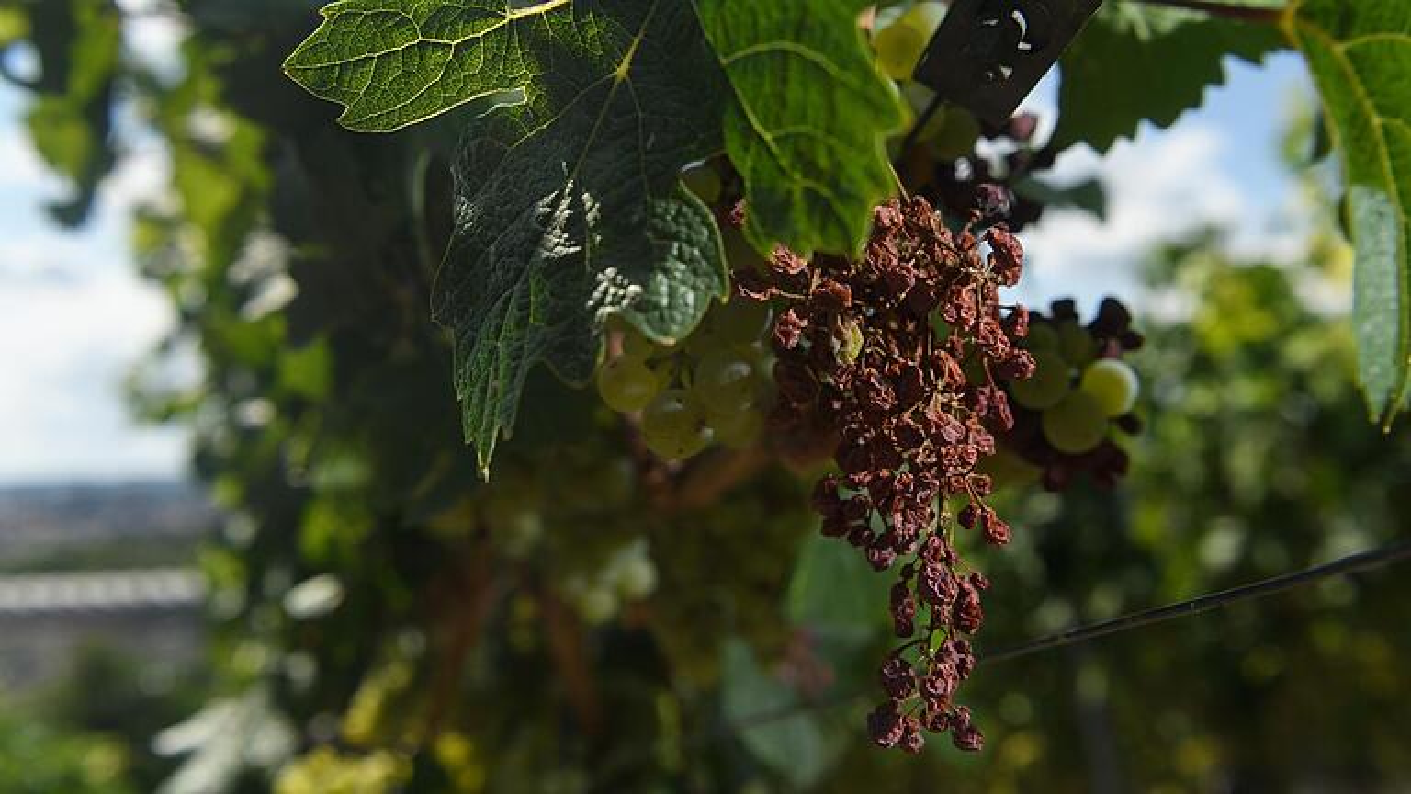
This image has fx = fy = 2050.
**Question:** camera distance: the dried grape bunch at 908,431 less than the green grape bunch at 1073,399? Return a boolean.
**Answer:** true

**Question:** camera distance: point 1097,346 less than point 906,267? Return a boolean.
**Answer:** false

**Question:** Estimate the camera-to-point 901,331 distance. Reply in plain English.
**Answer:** The camera is separated from point 901,331 by 59.1 centimeters.

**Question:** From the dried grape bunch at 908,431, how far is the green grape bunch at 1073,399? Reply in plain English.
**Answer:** The 3D distance between the dried grape bunch at 908,431 and the green grape bunch at 1073,399 comes to 14.5 centimeters.

